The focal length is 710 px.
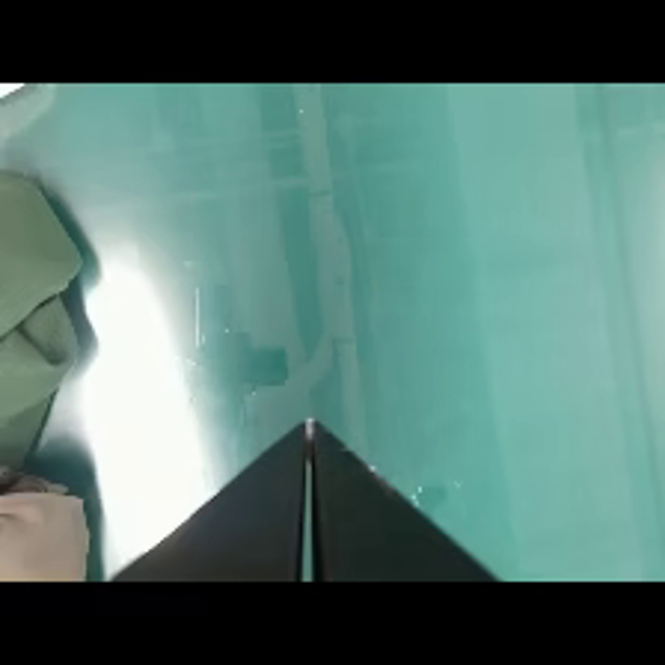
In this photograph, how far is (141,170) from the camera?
15.47 inches

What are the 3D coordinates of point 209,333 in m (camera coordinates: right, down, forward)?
(-0.056, -0.006, 0.399)

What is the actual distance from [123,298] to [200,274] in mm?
44

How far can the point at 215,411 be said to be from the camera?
1.316ft

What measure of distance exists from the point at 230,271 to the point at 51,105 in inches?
5.21

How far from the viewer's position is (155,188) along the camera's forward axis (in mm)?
394

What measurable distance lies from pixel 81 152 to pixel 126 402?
139 mm

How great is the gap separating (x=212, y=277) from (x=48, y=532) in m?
0.16

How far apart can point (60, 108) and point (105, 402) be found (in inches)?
6.42

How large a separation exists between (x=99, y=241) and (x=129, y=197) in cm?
2.9

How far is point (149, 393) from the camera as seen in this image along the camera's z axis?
398 mm

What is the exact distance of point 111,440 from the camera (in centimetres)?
39.7

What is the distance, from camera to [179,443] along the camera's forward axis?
0.40 m

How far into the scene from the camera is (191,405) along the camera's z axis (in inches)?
15.77

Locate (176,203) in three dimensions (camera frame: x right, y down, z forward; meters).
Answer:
(-0.074, -0.078, 0.394)

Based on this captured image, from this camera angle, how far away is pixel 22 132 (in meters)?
0.39

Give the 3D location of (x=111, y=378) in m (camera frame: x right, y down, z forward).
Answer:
(-0.110, 0.019, 0.396)

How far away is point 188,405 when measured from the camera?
400mm
